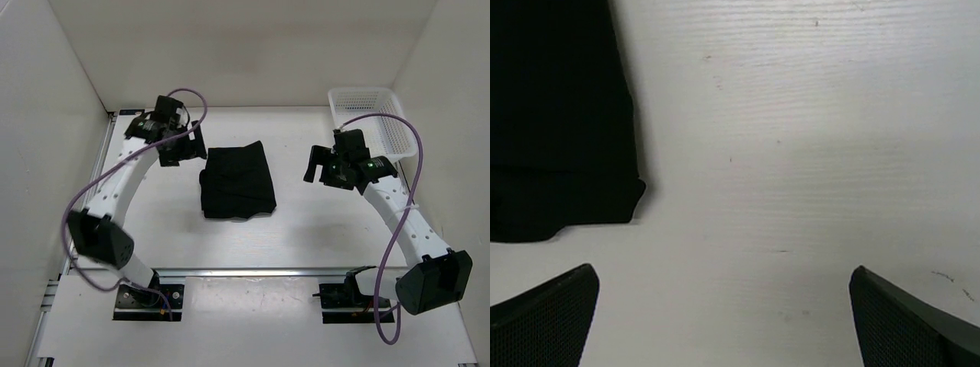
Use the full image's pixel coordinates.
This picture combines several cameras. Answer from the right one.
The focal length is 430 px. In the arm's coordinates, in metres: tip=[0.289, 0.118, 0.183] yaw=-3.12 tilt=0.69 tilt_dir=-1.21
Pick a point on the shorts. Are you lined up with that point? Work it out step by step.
Shorts: pixel (498, 101)
Going straight down, the gripper lands at: (796, 194)
Offset right in the image ~ -0.205 m
Offset up in the image ~ 0.064 m
Image right, in the arm's axes = (cos(yaw), sin(yaw)) = (cos(-3.12), sin(-3.12)) = (-1.000, -0.022)
Image up, in the arm's axes = (-sin(yaw), cos(yaw)) = (0.022, -1.000)
Move = offset right * image right + offset up * image up = -0.205 * (-1.000, -0.022) + 0.064 * (0.022, -1.000) = (0.206, -0.059) m
Goal = tip + move = (0.289, 0.118) + (0.206, -0.059) = (0.495, 0.059) m
Distance to move = sqrt(0.206**2 + (-0.059)**2) = 0.214 m
Lined up (within 0.02 m)? 0.214 >= 0.02, so no
